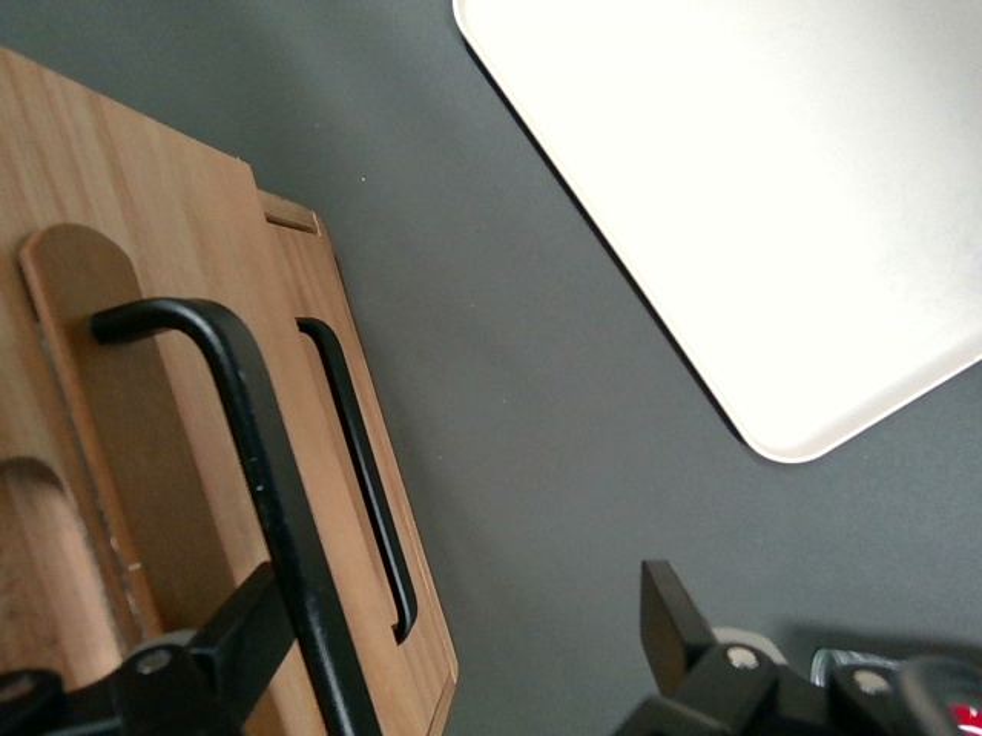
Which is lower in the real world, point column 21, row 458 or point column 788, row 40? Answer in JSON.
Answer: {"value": "point column 788, row 40"}
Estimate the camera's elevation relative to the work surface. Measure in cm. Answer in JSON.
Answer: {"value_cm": 39.4}
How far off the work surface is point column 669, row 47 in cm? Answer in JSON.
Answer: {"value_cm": 0.0}
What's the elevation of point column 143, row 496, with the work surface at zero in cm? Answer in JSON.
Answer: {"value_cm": 26.8}
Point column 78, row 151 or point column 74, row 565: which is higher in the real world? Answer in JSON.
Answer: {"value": "point column 74, row 565"}
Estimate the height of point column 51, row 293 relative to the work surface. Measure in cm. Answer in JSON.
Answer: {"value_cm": 27.3}
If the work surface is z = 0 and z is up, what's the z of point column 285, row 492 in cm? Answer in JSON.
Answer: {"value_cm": 27.4}
